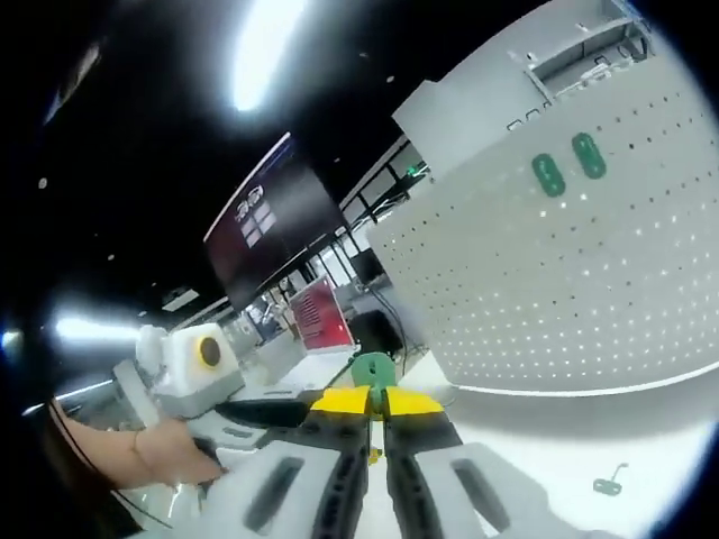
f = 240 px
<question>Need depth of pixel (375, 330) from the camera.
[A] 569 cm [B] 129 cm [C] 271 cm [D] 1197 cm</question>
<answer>C</answer>
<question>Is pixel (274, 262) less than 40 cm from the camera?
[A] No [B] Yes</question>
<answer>A</answer>
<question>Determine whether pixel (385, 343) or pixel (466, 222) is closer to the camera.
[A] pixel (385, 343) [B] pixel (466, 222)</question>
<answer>B</answer>
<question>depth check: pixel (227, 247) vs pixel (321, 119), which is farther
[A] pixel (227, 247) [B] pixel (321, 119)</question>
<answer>B</answer>
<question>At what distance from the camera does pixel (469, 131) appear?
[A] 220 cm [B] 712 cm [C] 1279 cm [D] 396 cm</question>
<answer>A</answer>
